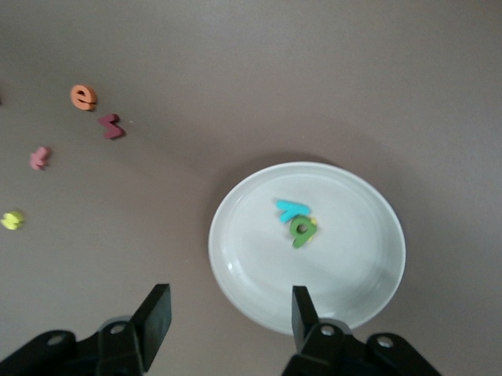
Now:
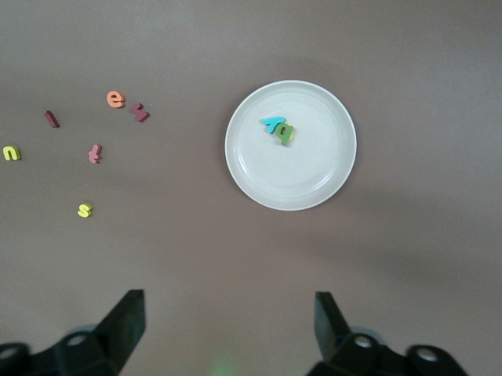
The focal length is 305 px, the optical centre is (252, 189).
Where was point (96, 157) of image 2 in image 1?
[41, 163]
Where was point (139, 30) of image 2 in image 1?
[140, 12]
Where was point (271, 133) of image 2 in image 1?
[283, 222]
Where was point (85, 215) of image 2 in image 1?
[12, 227]
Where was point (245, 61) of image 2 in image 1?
[281, 110]
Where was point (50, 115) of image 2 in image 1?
out of view
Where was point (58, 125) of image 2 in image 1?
[1, 102]
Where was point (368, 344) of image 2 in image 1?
on the gripper
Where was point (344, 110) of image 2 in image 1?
[400, 234]
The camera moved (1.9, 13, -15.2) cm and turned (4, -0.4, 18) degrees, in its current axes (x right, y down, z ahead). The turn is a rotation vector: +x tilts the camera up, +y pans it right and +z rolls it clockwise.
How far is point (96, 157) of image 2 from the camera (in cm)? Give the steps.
Match in image 1: (41, 163)
Lens distortion: small
Without the rotation = (41, 163) rotated by (-4, 0.4, -18) degrees = (49, 250)
Disparity in y = 250 − 157 = 93 px
Pixels from centre = 250 − 189 = 61 px
Depth = (focal length × move down − pixels from centre × move ahead) / disparity = (305 × 13 − 61 × (-15.2)) / 93 = (3965 − (-927.2)) / 93 = 4892.2 / 93 = 52.6 cm
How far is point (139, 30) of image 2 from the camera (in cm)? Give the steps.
Match in image 1: (140, 12)
Lens distortion: small
Without the rotation = (140, 12) rotated by (-4, 0.4, -18) degrees = (102, 80)
Disparity in y = 80 − 30 = 50 px
Pixels from centre = 80 − 189 = -109 px
Depth = (focal length × move down − pixels from centre × move ahead) / disparity = (305 × 13 − (-109) × (-15.2)) / 50 = (3965 − 1656.8) / 50 = 2308.2 / 50 = 46.2 cm
